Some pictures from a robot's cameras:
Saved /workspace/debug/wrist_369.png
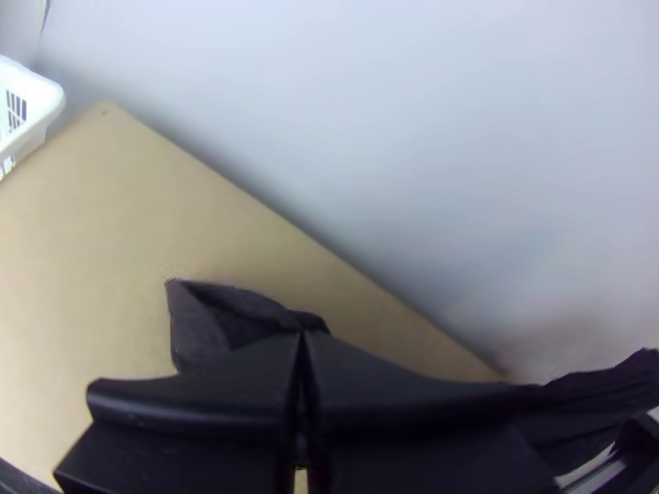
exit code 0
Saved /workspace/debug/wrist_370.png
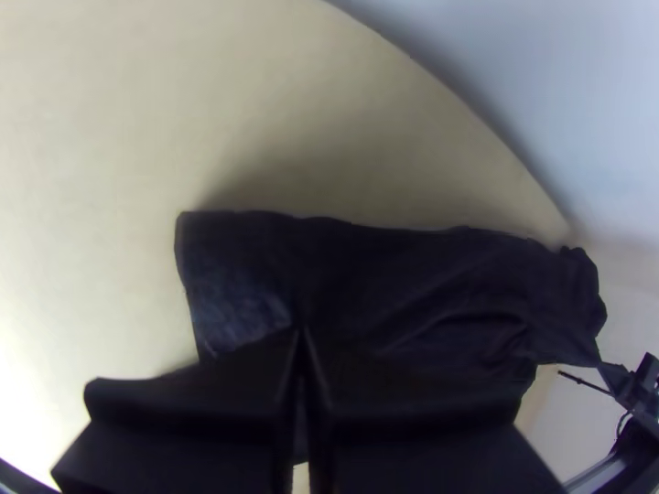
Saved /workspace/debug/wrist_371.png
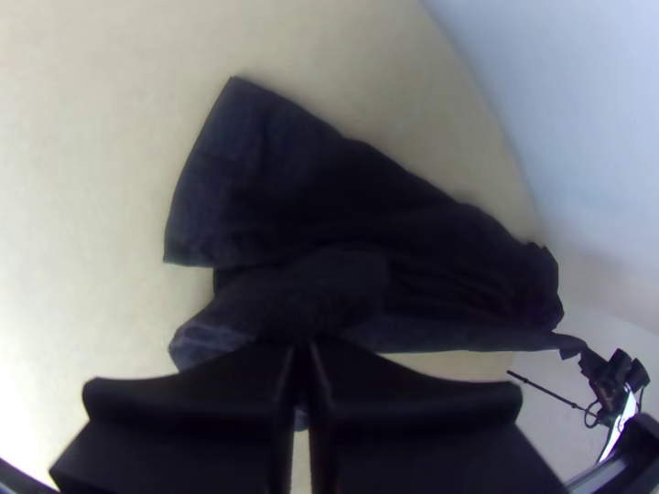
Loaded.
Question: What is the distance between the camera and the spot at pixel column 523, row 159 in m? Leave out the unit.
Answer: 0.569

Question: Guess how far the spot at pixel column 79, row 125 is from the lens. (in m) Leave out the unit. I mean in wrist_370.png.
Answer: 0.132

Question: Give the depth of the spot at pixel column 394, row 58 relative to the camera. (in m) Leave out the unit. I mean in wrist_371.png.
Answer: 0.231

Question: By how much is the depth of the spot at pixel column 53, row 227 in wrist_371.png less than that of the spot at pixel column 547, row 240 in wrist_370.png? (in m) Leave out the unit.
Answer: 0.336

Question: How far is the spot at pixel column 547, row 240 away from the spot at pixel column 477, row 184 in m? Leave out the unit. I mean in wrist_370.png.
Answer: 0.260

